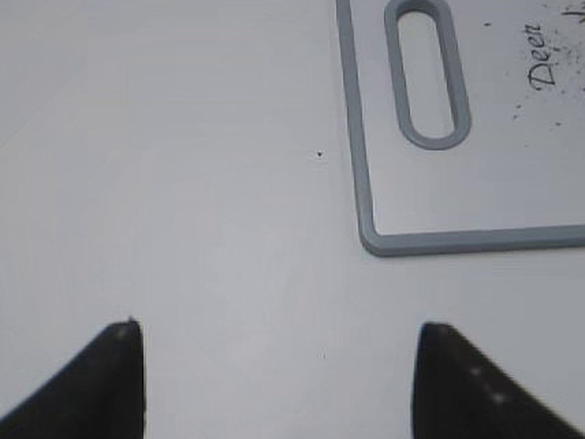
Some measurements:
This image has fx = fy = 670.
Input: I need the approach-axis distance from the fingertips to the board at x=351, y=93. (in cm) Round it.
Output: about 29 cm
Input: I need to line up with the board at x=351, y=93. How far sideways in cm? Round it.
Output: right: 5 cm
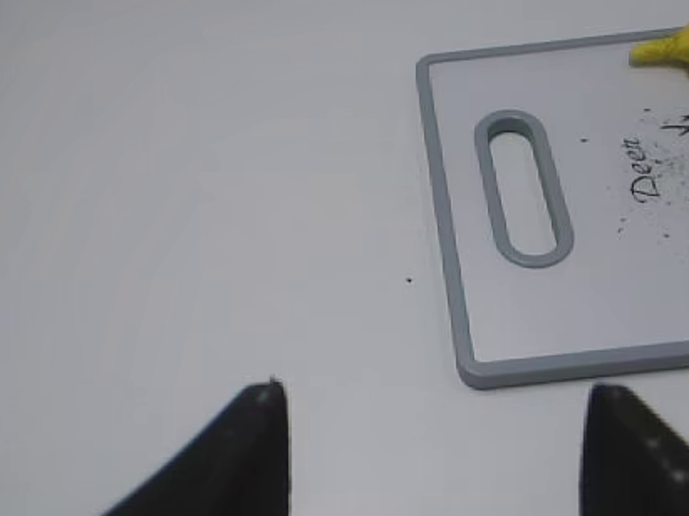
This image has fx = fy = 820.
Input: I need the approach-axis distance from the fingertips to the board at x=450, y=270. (in cm) Round it.
Output: about 28 cm
Input: I need to line up with the board at x=450, y=270. How far sideways in cm? Round it.
Output: right: 1 cm
